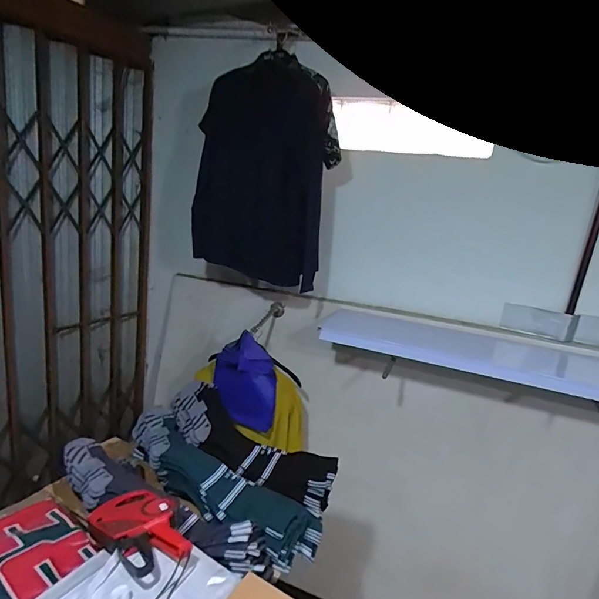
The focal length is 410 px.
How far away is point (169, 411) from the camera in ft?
3.770

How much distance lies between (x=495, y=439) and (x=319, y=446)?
65.7 centimetres

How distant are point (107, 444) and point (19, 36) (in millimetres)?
1478

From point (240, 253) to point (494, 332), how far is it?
1027mm

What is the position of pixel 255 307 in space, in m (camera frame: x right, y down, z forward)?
(-0.194, 0.035, 1.780)

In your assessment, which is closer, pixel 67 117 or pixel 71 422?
pixel 67 117

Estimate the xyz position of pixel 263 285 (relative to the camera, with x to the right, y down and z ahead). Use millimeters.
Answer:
(-156, -60, 1752)

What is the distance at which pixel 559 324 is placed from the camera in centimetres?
138.9

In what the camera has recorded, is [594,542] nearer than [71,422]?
Yes

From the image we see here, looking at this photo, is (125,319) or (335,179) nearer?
(335,179)

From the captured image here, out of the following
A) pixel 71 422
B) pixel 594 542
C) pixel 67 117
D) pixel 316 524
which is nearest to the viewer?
pixel 316 524

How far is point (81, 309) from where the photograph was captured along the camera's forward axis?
1.878m

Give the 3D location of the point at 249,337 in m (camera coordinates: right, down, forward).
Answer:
(-0.176, 0.135, 1.421)

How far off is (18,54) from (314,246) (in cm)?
128.4

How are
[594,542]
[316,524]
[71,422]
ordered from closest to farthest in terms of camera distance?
1. [316,524]
2. [594,542]
3. [71,422]

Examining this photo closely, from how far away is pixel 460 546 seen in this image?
1.492 meters

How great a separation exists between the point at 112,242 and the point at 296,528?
5.047 feet

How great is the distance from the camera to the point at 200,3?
1.574 meters

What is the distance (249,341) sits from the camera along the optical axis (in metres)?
1.420

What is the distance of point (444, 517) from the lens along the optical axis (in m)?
1.524

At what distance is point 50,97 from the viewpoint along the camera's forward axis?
159.5 centimetres

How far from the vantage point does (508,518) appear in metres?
1.442

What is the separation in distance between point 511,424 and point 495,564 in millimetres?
493
